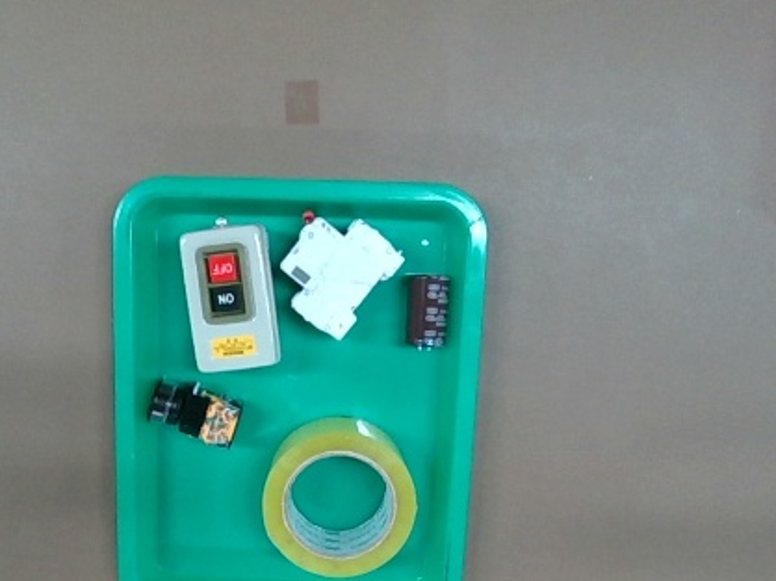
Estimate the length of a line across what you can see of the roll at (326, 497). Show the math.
Physical span ≈ 10.9 cm
Edges: (262, 497), (414, 497)
Span in the image = 414 - 262 = 152 px
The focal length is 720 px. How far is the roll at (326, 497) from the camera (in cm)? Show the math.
Distance from the camera = focal length · physical span / span in the image = 720 · 10.9 / 152 = 51.6 cm
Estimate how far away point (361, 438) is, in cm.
50.7
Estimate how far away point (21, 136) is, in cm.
52.0
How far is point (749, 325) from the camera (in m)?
0.526
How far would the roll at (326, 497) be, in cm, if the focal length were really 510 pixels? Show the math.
Distance from the camera = focal length · physical span / span in the image = 510 · 10.9 / 152 = 36.6 cm
